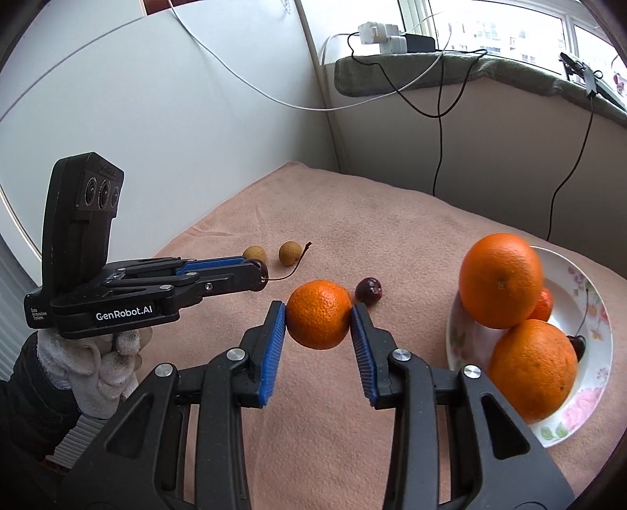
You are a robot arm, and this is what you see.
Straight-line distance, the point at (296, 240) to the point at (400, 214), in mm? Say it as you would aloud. One hundred thirty-four millimetres
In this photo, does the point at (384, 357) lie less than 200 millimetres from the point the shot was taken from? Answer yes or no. Yes
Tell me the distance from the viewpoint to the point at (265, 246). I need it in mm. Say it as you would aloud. Three hundred seven millimetres
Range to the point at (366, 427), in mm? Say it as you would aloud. One hundred thirty-three millimetres
